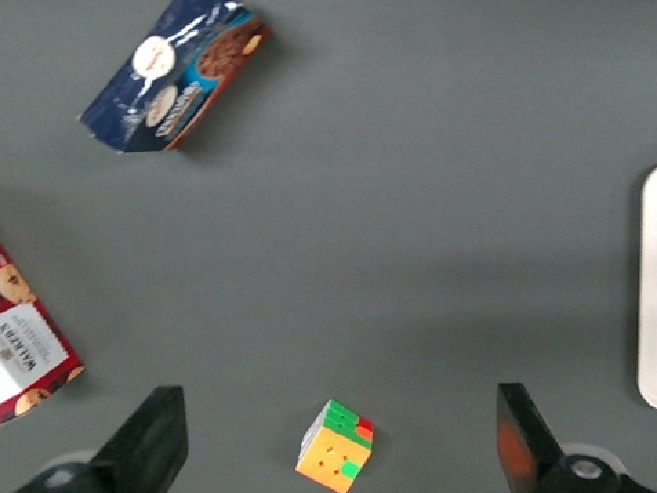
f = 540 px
**Question:** Find the gripper displacement, left-right and up-down in the camera view, that aligns it with the blue package seen at (204, 35). Report lengths in millimeters.
**Answer:** Left by 120 mm and up by 147 mm

**Question:** How far is the cube seen at (337, 442) from my fingertips (millimeters)?
**Answer:** 388 mm

**Question:** how far away is the blue package seen at (204, 35) from the camera in this shot
Report lengths in millimeters.
**Answer:** 415 mm

